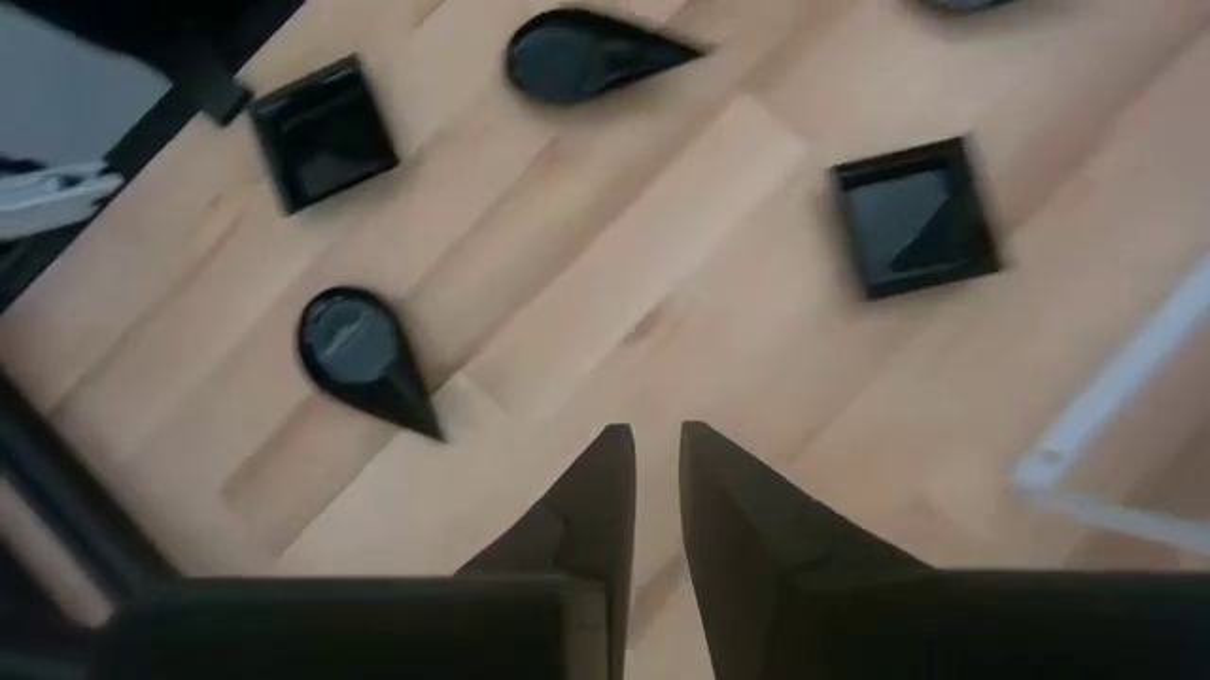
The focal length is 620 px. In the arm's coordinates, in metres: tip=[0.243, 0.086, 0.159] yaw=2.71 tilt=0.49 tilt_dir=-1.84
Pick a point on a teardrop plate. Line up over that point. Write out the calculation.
Teardrop plate: at (360, 359)
Spot straight below the gripper: (655, 432)
Gap right in the picture ≈ -0.129 m
Gap up in the picture ≈ 0.032 m
Picture right, in the arm's axes = (cos(yaw), sin(yaw)) = (cos(2.71), sin(2.71)) = (-0.908, 0.418)
Picture up, in the arm's axes = (-sin(yaw), cos(yaw)) = (-0.418, -0.908)
Move = gap right × picture right + gap up × picture up = -0.129 × (-0.908, 0.418) + 0.032 × (-0.418, -0.908) = (0.104, -0.083) m
Target = tip + move = (0.243, 0.086) + (0.104, -0.083) = (0.347, 0.003) m
Length of the move = √(0.104² + (-0.083)²) = 0.133 m
Lined up before the move (within 0.02 m)? 0.133 ≥ 0.02, so no
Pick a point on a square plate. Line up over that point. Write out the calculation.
Square plate: at (916, 214)
Spot straight below the gripper: (655, 432)
Gap right in the picture ≈ 0.113 m
Gap up in the picture ≈ 0.094 m
Picture right, in the arm's axes = (cos(yaw), sin(yaw)) = (cos(2.71), sin(2.71)) = (-0.908, 0.418)
Picture up, in the arm's axes = (-sin(yaw), cos(yaw)) = (-0.418, -0.908)
Move = gap right × picture right + gap up × picture up = 0.113 × (-0.908, 0.418) + 0.094 × (-0.418, -0.908) = (-0.142, -0.038) m
Target = tip + move = (0.243, 0.086) + (-0.142, -0.038) = (0.101, 0.048) m
Length of the move = √((-0.142)² + (-0.038)²) = 0.147 m
Lined up before the move (within 0.02 m)? 0.147 ≥ 0.02, so no
